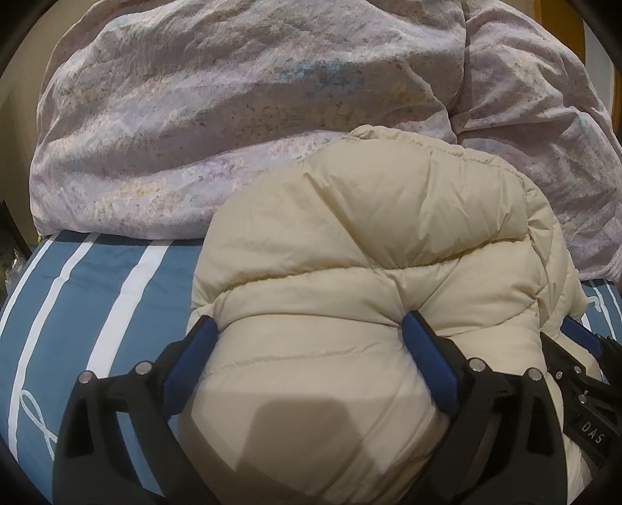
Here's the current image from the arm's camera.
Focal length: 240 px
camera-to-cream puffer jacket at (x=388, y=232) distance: 3.8 inches
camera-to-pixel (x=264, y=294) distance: 3.7 inches
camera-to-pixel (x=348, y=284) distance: 3.7 inches
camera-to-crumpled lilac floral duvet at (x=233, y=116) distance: 6.2 inches
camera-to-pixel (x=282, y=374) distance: 2.9 inches
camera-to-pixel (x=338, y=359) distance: 3.1 inches
